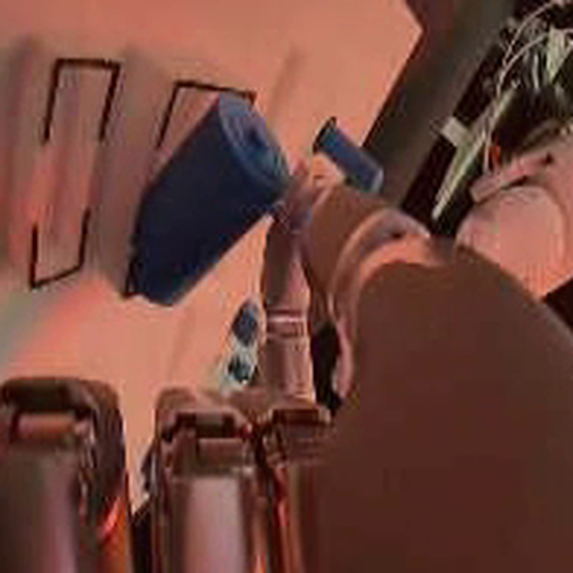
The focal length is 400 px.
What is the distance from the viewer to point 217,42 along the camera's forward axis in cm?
13.5

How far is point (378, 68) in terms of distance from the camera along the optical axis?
0.264 metres

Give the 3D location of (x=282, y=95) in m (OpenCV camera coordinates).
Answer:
(-0.004, -0.075, 0.187)

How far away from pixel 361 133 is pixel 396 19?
3.31 inches

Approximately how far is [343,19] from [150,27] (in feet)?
0.384

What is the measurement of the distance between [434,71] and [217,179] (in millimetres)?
366

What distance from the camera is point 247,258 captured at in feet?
0.850

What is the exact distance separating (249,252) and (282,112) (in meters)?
0.086

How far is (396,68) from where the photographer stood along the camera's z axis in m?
0.289

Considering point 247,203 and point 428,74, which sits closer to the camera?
point 247,203

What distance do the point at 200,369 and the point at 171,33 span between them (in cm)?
21.7

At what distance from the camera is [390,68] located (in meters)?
0.283

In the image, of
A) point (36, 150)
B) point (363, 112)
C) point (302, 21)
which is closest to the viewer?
point (36, 150)

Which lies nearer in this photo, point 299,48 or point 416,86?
point 299,48

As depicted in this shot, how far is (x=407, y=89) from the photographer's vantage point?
355 millimetres

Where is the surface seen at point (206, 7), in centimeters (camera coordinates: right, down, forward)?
(-2.8, -7.4, 12.1)

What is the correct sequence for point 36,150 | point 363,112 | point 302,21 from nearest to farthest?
point 36,150 → point 302,21 → point 363,112

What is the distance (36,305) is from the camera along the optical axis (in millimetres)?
127

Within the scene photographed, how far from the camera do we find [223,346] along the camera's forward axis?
31.3cm

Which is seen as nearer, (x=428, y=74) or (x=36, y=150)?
(x=36, y=150)

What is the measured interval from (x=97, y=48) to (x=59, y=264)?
6.0cm

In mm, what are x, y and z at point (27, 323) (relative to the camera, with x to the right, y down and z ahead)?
(-93, 8, 127)

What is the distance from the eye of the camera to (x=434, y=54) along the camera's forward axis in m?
0.355
